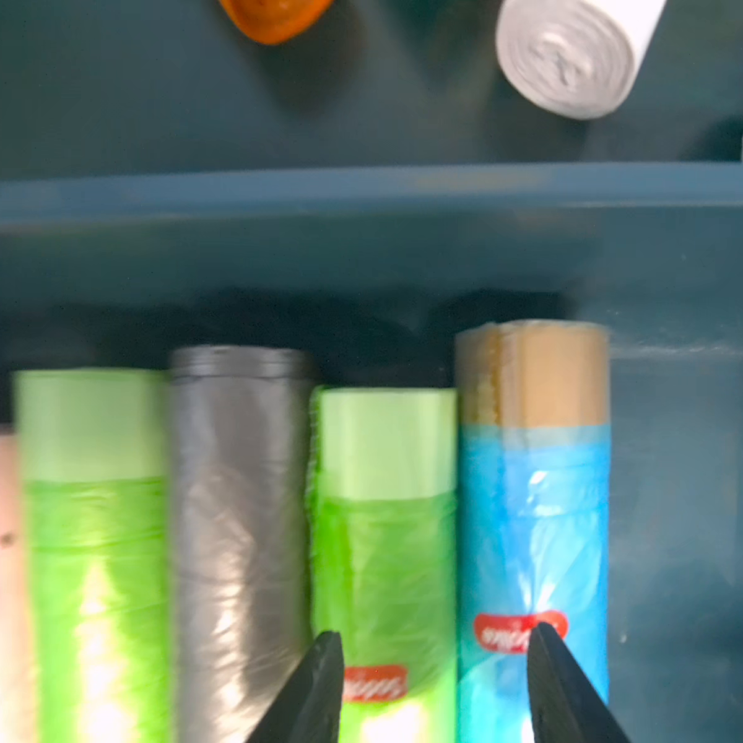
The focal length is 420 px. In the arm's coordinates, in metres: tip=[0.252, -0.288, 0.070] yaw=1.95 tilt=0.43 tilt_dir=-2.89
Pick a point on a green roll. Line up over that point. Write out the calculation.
Green roll: pixel (88, 413)
Spot straight below the gripper: (427, 602)
Gap right in the image ≈ -0.088 m
Gap up in the image ≈ 0.046 m
Image right, in the arm's axes = (cos(yaw), sin(yaw)) = (cos(1.95), sin(1.95)) = (-0.370, 0.929)
Image up, in the arm's axes = (-sin(yaw), cos(yaw)) = (-0.929, -0.370)
Move = gap right · image right + gap up · image up = -0.088 · (-0.370, 0.929) + 0.046 · (-0.929, -0.370) = (-0.010, -0.099) m
Goal = tip + move = (0.252, -0.288) + (-0.010, -0.099) = (0.242, -0.387) m
Length of the move = √((-0.010)² + (-0.099)²) = 0.100 m
Lined up already (within 0.02 m)? 0.100 ≥ 0.02, so no
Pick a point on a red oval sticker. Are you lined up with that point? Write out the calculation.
Red oval sticker: pixel (501, 633)
Spot straight below the gripper: (427, 602)
Gap right in the image ≈ 0.019 m
Gap up in the image ≈ -0.007 m
Image right, in the arm's axes = (cos(yaw), sin(yaw)) = (cos(1.95), sin(1.95)) = (-0.370, 0.929)
Image up, in the arm's axes = (-sin(yaw), cos(yaw)) = (-0.929, -0.370)
Move = gap right · image right + gap up · image up = 0.019 · (-0.370, 0.929) + (-0.007) · (-0.929, -0.370) = (-0.001, 0.020) m
Goal = tip + move = (0.252, -0.288) + (-0.001, 0.020) = (0.251, -0.268) m
Length of the move = √((-0.001)² + 0.020²) = 0.02002 m
Lined up (within 0.02 m)? 0.02002 ≥ 0.02, so no
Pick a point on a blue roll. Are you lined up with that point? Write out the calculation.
Blue roll: pixel (534, 475)
Spot straight below the gripper: (427, 602)
Gap right in the image ≈ 0.027 m
Gap up in the image ≈ 0.031 m
Image right, in the arm's axes = (cos(yaw), sin(yaw)) = (cos(1.95), sin(1.95)) = (-0.370, 0.929)
Image up, in the arm's axes = (-sin(yaw), cos(yaw)) = (-0.929, -0.370)
Move = gap right · image right + gap up · image up = 0.027 · (-0.370, 0.929) + 0.031 · (-0.929, -0.370) = (-0.039, 0.014) m
Goal = tip + move = (0.252, -0.288) + (-0.039, 0.014) = (0.213, -0.274) m
Length of the move = √((-0.039)² + 0.014²) = 0.041 m
Lined up (within 0.02 m)? 0.041 ≥ 0.02, so no
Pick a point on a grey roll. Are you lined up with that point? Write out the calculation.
Grey roll: pixel (241, 391)
Spot straight below the gripper: (427, 602)
Gap right in the image ≈ -0.046 m
Gap up in the image ≈ 0.051 m
Image right, in the arm's axes = (cos(yaw), sin(yaw)) = (cos(1.95), sin(1.95)) = (-0.370, 0.929)
Image up, in the arm's axes = (-sin(yaw), cos(yaw)) = (-0.929, -0.370)
Move = gap right · image right + gap up · image up = -0.046 · (-0.370, 0.929) + 0.051 · (-0.929, -0.370) = (-0.030, -0.062) m
Goal = tip + move = (0.252, -0.288) + (-0.030, -0.062) = (0.222, -0.350) m
Length of the move = √((-0.030)² + (-0.062)²) = 0.069 m
Lined up (within 0.02 m)? 0.069 ≥ 0.02, so no
